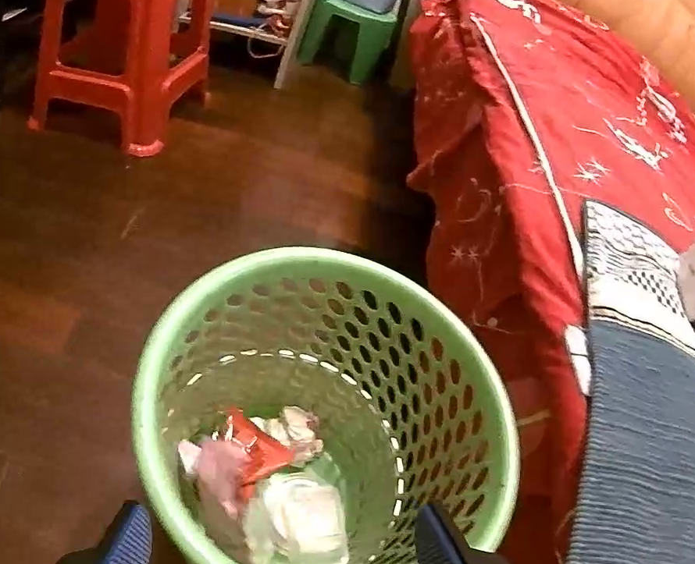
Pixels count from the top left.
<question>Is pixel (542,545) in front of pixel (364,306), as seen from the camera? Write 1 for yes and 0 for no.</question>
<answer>1</answer>
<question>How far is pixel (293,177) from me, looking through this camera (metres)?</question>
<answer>1.123 m</answer>
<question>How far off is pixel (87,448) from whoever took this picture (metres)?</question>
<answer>0.571 m</answer>
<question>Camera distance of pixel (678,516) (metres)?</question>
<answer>0.235 m</answer>
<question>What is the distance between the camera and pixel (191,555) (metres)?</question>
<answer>0.208 m</answer>
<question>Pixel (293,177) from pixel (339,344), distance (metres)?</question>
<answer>0.753 m</answer>
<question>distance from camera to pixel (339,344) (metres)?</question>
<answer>0.446 m</answer>
